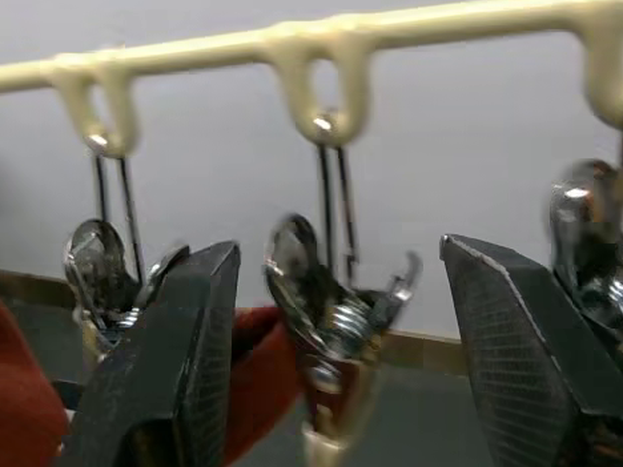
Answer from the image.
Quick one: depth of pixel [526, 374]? I'd estimate 7.2 cm.
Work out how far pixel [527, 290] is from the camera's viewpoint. That's 7.6 cm.
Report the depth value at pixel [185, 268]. Looks like 8.8 cm.
